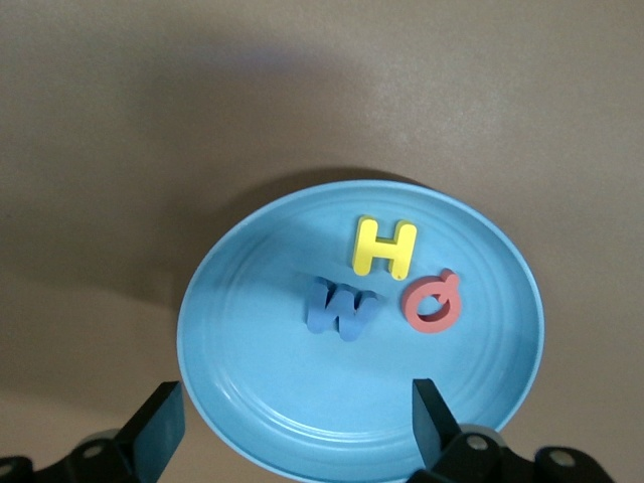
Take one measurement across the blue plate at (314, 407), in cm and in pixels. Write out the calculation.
Physical size ≈ 19.2 cm
Opposite edges: (200, 414), (514, 247)
Size in pixels = √((514 - 200)² + (414 - 247)²) = 356 px
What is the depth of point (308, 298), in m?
0.22
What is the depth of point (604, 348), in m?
0.24
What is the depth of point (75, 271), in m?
0.22
